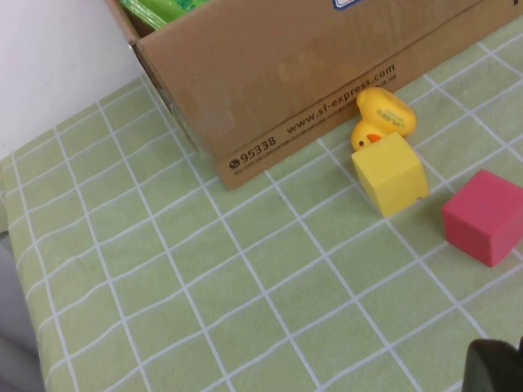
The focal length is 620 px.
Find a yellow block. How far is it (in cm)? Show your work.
Position in the image: (389, 168)
Opposite edges: (376, 142), (407, 206)
Span in pixels = sqrt((407 - 376)^2 + (206 - 142)^2) = 71 px
Real span ≈ 5.0 cm
Distance = focal length * real span / span in pixels = 620 * 5.0 / 71 = 43.7 cm
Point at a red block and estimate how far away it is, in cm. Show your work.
Position in the image: (489, 215)
Opposite edges: (459, 248), (515, 185)
Span in pixels = sqrt((515 - 459)^2 + (248 - 185)^2) = 84 px
Real span ≈ 5.2 cm
Distance = focal length * real span / span in pixels = 620 * 5.2 / 84 = 38.4 cm
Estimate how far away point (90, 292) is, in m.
0.486
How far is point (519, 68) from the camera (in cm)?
48.3
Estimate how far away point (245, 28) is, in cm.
39.7
